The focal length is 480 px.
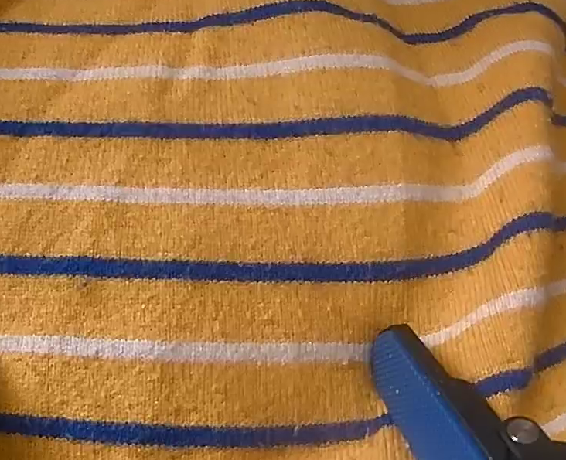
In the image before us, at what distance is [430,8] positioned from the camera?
0.526 feet

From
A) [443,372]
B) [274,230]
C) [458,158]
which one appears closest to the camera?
[443,372]

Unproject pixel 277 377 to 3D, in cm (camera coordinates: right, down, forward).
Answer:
(0.0, 3.3, 10.4)

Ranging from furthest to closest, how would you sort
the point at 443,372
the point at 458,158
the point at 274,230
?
the point at 458,158
the point at 274,230
the point at 443,372

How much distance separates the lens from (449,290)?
12.0cm

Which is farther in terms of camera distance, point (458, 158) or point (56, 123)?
point (458, 158)

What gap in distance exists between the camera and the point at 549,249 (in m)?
0.12

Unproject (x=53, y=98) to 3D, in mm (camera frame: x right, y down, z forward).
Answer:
(-61, -36, 114)

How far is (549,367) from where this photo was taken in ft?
0.38

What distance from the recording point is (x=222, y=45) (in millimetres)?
128

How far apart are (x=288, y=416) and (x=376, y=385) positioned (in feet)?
0.07

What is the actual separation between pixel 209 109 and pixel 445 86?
0.262 feet

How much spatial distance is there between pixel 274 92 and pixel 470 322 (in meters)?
0.08

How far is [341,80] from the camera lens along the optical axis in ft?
0.42

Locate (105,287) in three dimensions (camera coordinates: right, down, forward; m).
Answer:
(-0.039, 0.014, 0.101)

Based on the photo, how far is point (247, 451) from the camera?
3.86 inches

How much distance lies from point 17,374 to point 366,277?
0.09m

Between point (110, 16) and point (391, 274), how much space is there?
10.9 centimetres

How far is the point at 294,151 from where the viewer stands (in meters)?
0.12

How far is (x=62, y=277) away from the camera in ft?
0.33

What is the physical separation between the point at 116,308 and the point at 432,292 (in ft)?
0.26

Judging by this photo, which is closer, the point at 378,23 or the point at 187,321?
the point at 187,321

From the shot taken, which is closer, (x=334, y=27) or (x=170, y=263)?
(x=170, y=263)
